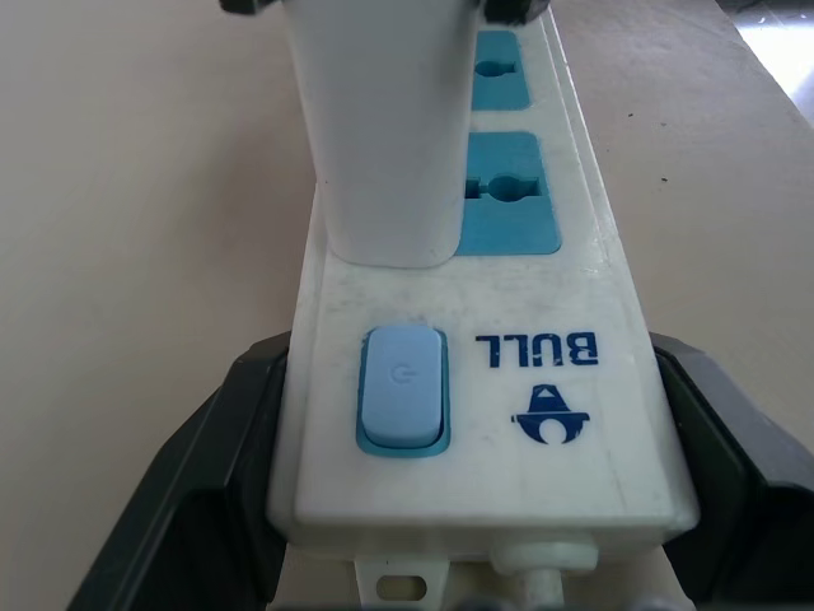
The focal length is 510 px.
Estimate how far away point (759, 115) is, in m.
0.155
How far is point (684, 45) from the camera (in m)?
0.178
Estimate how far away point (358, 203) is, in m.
0.079
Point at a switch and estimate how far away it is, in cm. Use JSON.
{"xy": [402, 376], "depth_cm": 7.2}
